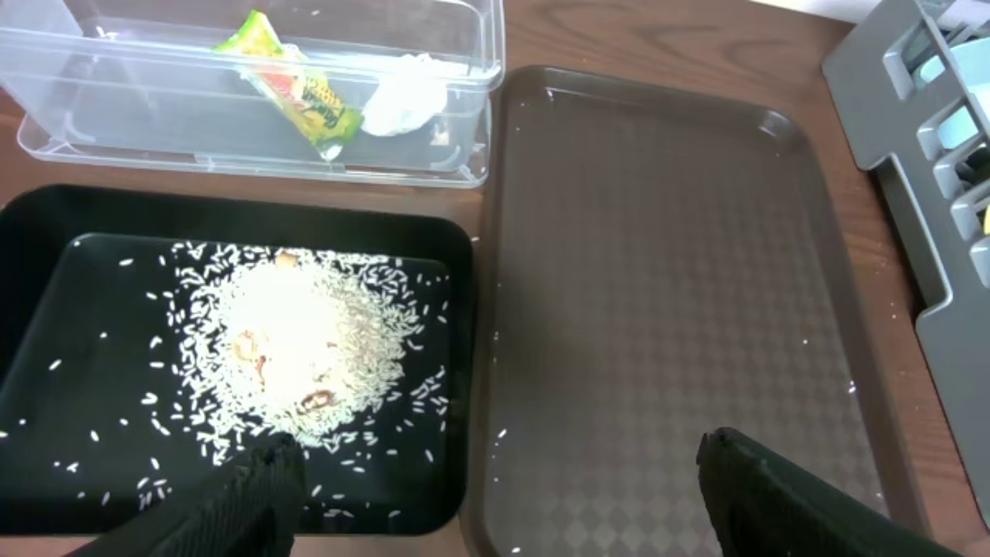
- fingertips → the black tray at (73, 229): 0.356 meters
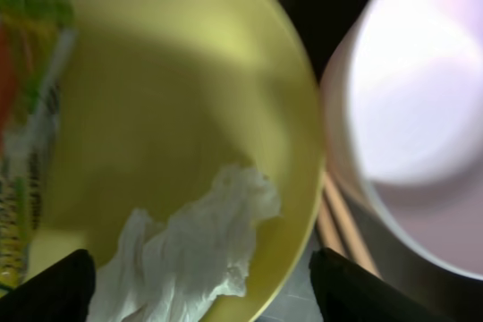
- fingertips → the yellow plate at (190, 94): 0.073 meters
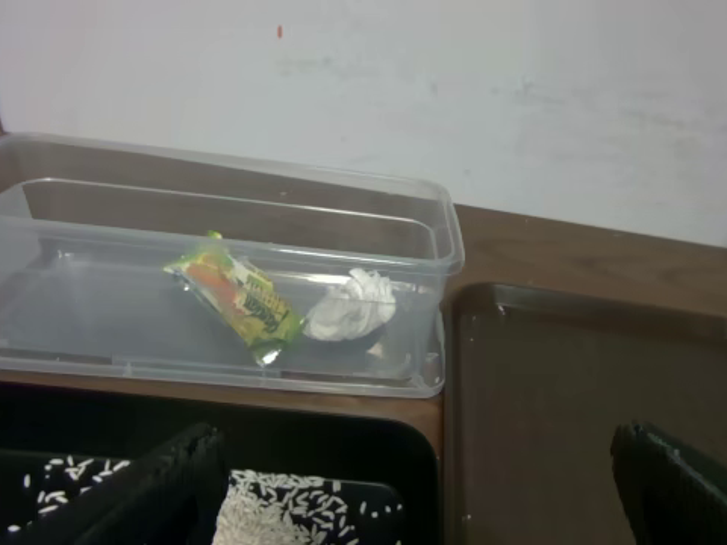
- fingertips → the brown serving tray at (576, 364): 0.313 meters
